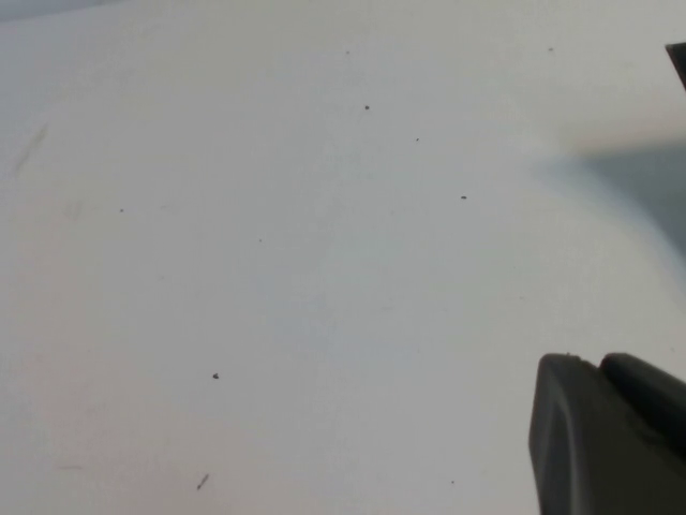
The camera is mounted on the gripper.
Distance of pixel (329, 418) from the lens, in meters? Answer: 0.261 meters.
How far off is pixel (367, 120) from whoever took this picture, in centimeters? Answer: 41.9 centimeters.
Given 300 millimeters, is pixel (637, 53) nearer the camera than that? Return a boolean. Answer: False
